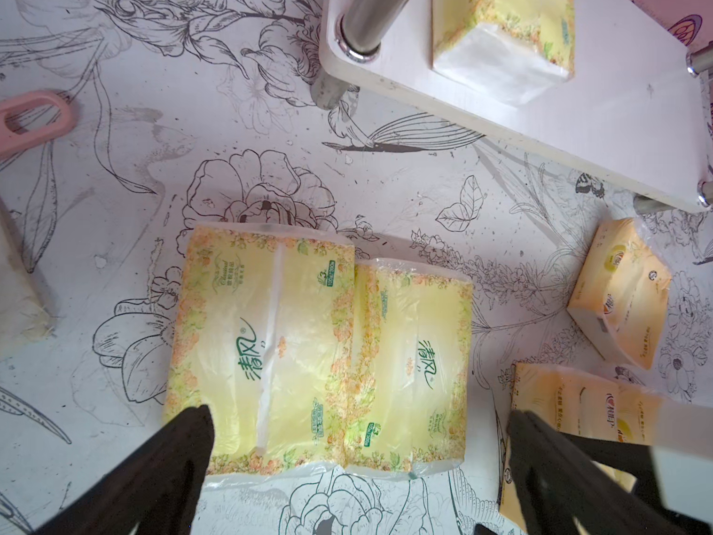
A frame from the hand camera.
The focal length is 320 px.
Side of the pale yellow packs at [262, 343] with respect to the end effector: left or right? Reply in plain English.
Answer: To grasp the pale yellow packs at [262, 343], the jaws have to slide left.
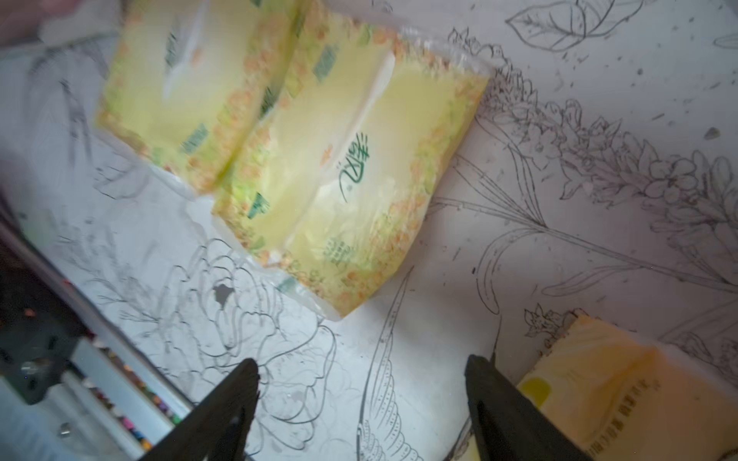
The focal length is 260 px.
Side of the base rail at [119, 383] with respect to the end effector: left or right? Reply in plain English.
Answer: To grasp the base rail at [119, 383], the jaws have to slide left.
